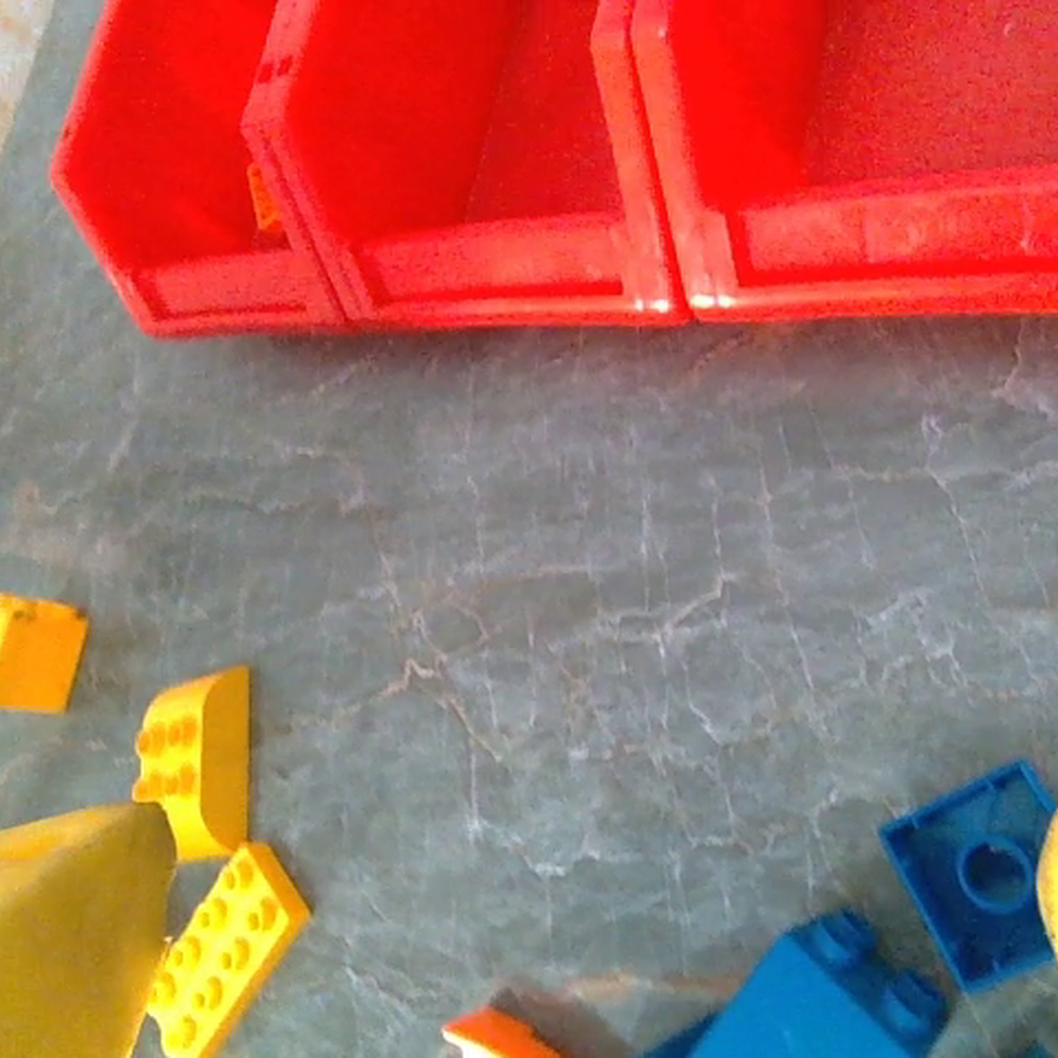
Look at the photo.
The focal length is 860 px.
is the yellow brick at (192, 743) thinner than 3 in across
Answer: Yes.
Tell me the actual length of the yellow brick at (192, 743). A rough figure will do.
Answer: Roughly 2 in.
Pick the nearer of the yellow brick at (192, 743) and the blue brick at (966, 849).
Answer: The blue brick.
